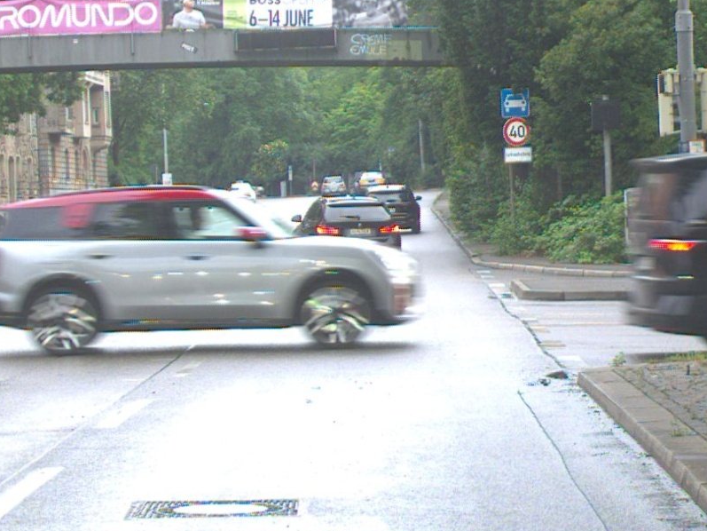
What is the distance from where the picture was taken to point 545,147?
209 ft

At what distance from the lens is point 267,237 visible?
99.4ft

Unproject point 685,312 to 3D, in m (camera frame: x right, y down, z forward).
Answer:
(2.90, 0.40, 26.59)

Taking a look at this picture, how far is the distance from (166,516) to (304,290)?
15.2 meters

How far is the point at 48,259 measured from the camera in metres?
30.0

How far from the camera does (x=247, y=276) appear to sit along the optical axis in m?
30.0

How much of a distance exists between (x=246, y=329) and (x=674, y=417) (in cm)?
1168

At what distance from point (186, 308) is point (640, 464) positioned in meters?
13.7

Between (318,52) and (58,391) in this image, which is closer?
(58,391)

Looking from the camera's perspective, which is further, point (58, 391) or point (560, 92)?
point (560, 92)

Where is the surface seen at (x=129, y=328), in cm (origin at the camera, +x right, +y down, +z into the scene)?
(-221, 62, 3010)

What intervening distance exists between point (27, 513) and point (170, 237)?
1552cm

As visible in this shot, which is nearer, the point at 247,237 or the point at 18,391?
the point at 18,391

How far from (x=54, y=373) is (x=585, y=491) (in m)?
12.0

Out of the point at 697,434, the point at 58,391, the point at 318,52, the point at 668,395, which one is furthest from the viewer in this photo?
the point at 318,52

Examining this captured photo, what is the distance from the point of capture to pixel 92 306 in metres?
30.0

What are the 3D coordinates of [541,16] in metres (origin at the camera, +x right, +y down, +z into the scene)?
(3.87, -5.09, 62.55)

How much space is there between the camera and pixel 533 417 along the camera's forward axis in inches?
799

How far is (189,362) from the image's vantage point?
2773 cm

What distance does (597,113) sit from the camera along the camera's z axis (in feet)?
203

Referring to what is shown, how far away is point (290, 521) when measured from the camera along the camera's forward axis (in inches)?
556

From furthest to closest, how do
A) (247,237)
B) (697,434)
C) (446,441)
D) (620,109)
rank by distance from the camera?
(620,109), (247,237), (446,441), (697,434)

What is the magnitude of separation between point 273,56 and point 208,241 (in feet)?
148
